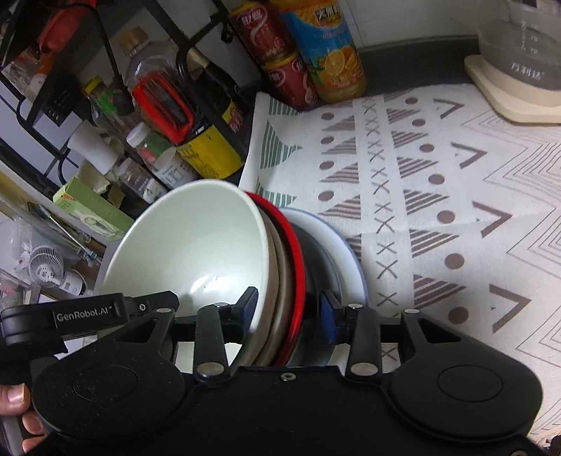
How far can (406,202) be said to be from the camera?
0.234 metres

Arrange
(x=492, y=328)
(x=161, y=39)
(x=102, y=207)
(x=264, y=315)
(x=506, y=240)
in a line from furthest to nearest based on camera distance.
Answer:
(x=102, y=207), (x=161, y=39), (x=506, y=240), (x=492, y=328), (x=264, y=315)

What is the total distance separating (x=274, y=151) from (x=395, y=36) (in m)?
0.283

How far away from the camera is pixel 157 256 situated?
17.3cm

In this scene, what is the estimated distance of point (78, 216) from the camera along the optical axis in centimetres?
38.3

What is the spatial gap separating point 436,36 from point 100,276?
76.9cm

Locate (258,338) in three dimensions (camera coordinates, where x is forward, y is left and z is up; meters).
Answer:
(0.092, 0.011, -0.041)

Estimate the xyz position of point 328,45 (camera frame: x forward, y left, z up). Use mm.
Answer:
(267, -51, 236)

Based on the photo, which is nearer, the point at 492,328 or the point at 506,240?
the point at 492,328

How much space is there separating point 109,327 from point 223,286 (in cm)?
8.3

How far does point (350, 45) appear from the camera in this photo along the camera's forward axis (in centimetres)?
27.8

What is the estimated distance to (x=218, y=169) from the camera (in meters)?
0.322

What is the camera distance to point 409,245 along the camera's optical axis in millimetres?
212

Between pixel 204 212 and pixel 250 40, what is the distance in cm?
28.7

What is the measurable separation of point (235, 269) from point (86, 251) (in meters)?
1.365

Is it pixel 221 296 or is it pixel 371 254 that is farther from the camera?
pixel 371 254

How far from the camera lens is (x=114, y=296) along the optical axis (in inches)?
5.10

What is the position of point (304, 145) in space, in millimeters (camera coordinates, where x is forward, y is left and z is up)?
(334, -21, 114)

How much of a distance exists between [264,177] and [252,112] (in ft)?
0.316

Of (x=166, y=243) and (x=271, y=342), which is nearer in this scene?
(x=271, y=342)

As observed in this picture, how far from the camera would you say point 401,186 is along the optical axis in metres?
0.244

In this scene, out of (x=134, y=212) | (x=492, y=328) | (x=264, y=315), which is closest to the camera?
(x=264, y=315)

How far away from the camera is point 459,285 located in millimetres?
177
